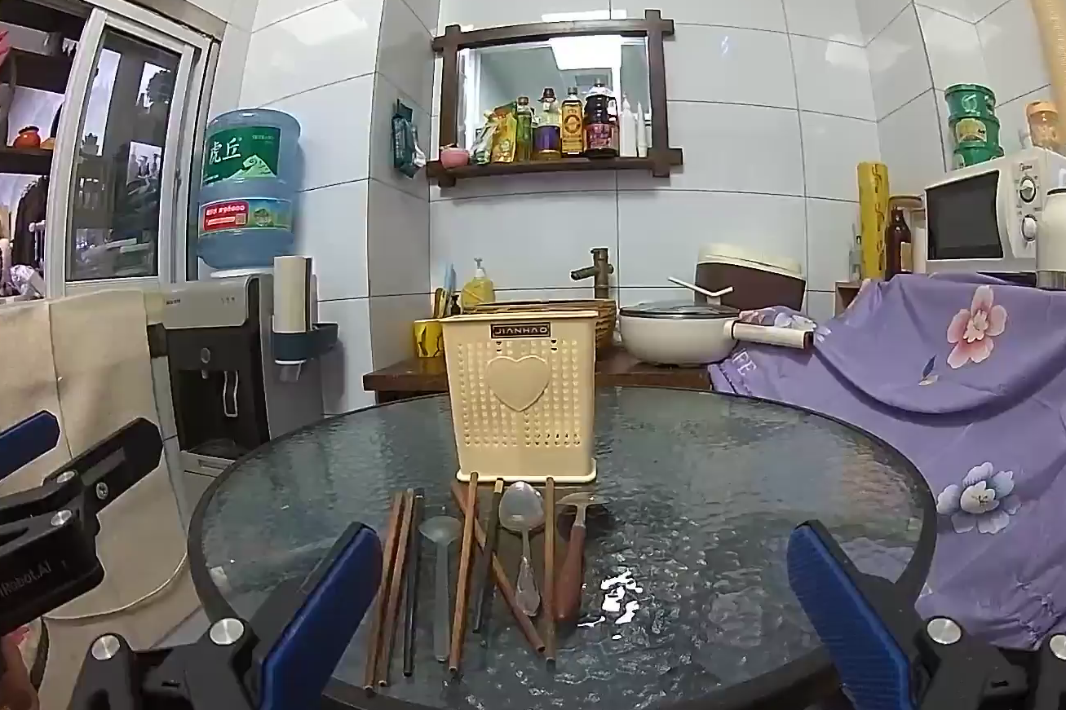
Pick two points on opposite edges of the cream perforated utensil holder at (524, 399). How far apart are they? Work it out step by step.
Physical size ~ 13.2 cm
Edge pixels: (450, 396), (594, 396)
Apparent size = 594 - 450 = 144 px
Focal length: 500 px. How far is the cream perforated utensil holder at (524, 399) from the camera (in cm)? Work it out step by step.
Depth = focal length * physical size / apparent size = 500 * 13.2 / 144 = 45.8 cm
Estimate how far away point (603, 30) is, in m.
1.312
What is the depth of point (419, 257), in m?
1.444
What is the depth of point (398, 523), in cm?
36.4
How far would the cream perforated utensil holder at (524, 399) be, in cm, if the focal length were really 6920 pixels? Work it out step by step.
Depth = focal length * physical size / apparent size = 6920 * 13.2 / 144 = 634.3 cm
